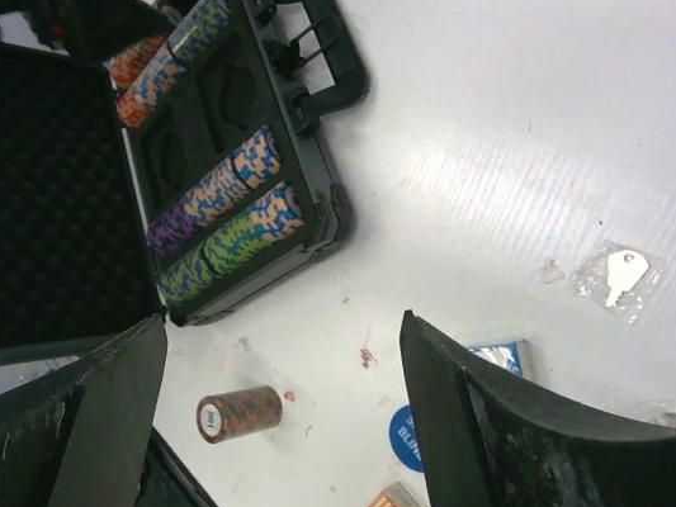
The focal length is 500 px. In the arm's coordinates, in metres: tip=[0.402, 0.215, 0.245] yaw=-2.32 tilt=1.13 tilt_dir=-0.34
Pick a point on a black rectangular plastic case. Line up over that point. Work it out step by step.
Black rectangular plastic case: pixel (27, 263)
Where the gripper would land: (520, 319)
Gap right in the picture ~ -0.377 m
Gap up in the picture ~ 0.053 m
Picture right, in the arm's axes = (cos(yaw), sin(yaw)) = (cos(-2.32), sin(-2.32)) = (-0.681, -0.732)
Picture up, in the arm's axes = (-sin(yaw), cos(yaw)) = (0.732, -0.681)
Move = gap right * picture right + gap up * picture up = -0.377 * (-0.681, -0.732) + 0.053 * (0.732, -0.681) = (0.296, 0.240) m
New position = tip + move = (0.402, 0.215) + (0.296, 0.240) = (0.698, 0.455) m
Distance to move = sqrt(0.296**2 + 0.240**2) = 0.381 m
Lined up already (within 0.02 m)? 0.381 >= 0.02, so no
